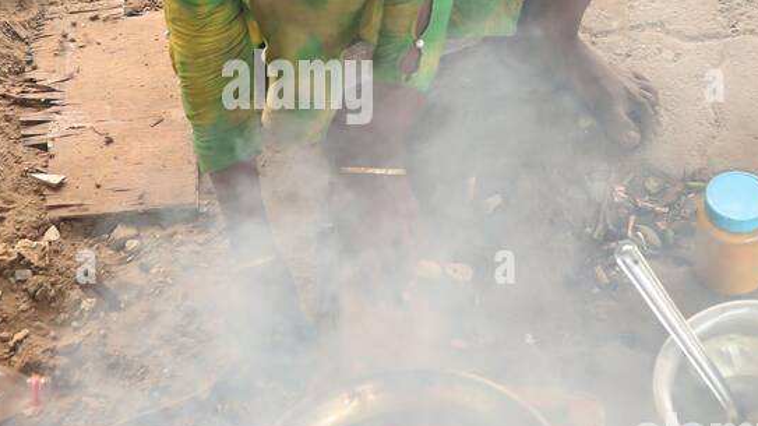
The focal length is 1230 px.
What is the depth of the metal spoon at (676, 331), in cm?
242.6
